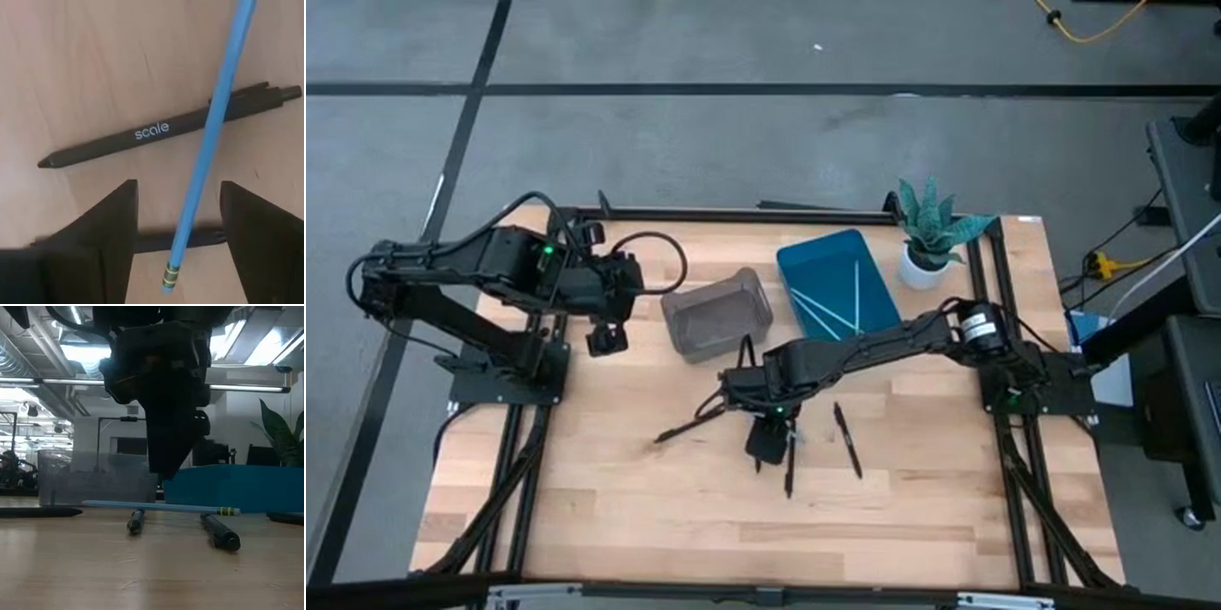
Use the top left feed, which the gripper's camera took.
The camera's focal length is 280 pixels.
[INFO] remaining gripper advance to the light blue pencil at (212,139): 3cm
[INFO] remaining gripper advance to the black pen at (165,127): 4cm
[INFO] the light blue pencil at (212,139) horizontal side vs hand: right
